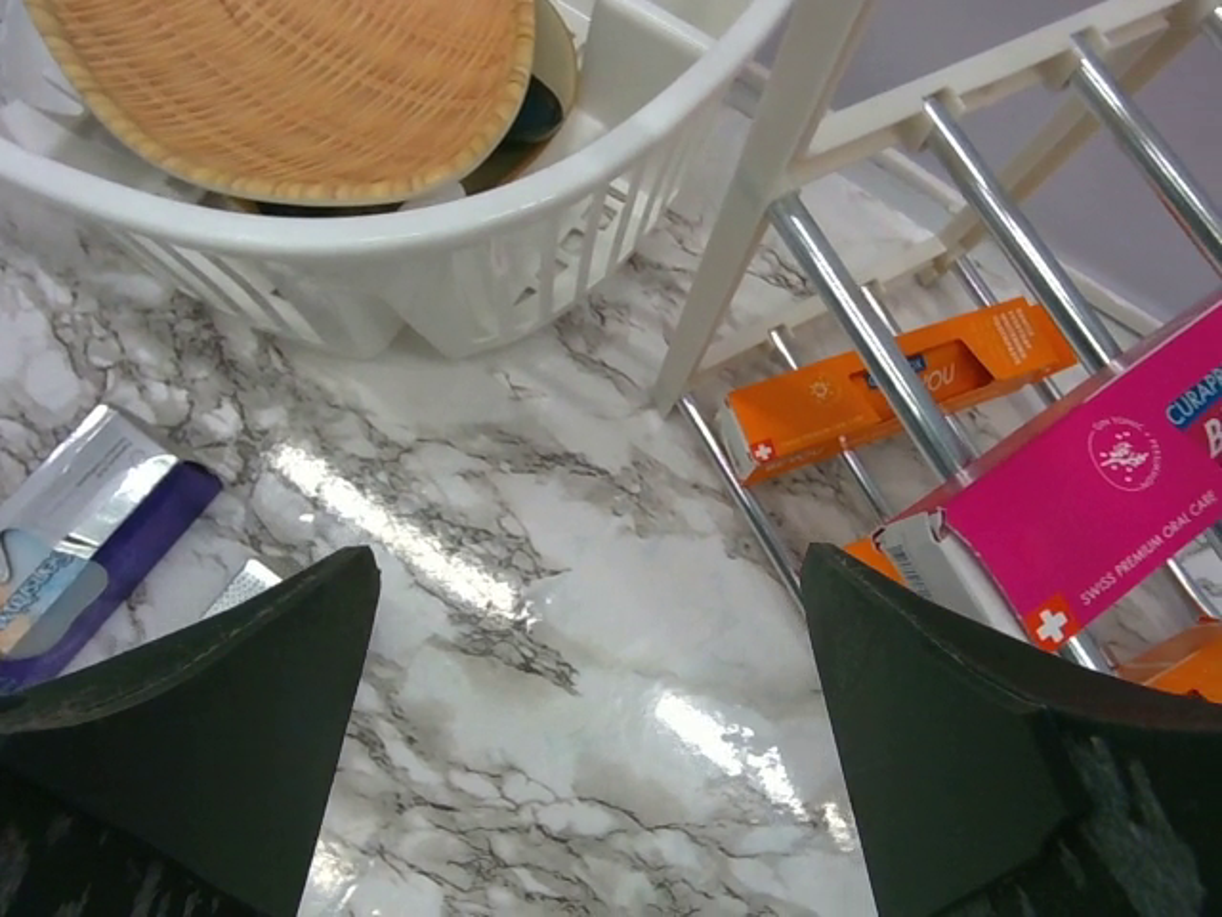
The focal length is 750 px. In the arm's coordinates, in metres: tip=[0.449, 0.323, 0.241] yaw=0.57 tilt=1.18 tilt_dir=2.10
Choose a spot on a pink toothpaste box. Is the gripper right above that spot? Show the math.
Pink toothpaste box: at (1072, 511)
Spot straight below the gripper: (556, 641)
Error right in the image: about 0.097 m
Error up in the image: about 0.009 m
Image right, in the arm's axes = (cos(yaw), sin(yaw)) = (cos(0.57), sin(0.57)) = (0.842, 0.540)
Image up, in the arm's axes = (-sin(yaw), cos(yaw)) = (-0.540, 0.842)
Move = error right * image right + error up * image up = 0.097 * (0.842, 0.540) + 0.009 * (-0.540, 0.842) = (0.077, 0.060) m
Goal = tip + move = (0.449, 0.323) + (0.077, 0.060) = (0.526, 0.383) m
Length of the move = sqrt(0.077^2 + 0.060^2) = 0.098 m
Lined up (within 0.02 m)? 0.098 >= 0.02, so no
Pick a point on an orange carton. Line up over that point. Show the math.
Orange carton: at (795, 419)
Spot straight below the gripper: (556, 641)
Error right in the image: about 0.100 m
Error up in the image: about 0.090 m
Image right, in the arm's axes = (cos(yaw), sin(yaw)) = (cos(0.57), sin(0.57)) = (0.842, 0.540)
Image up, in the arm's axes = (-sin(yaw), cos(yaw)) = (-0.540, 0.842)
Move = error right * image right + error up * image up = 0.100 * (0.842, 0.540) + 0.090 * (-0.540, 0.842) = (0.036, 0.130) m
Goal = tip + move = (0.449, 0.323) + (0.036, 0.130) = (0.485, 0.453) m
Length of the move = sqrt(0.036^2 + 0.130^2) = 0.135 m
Lined up to begin with (within 0.02 m)? 0.135 >= 0.02, so no
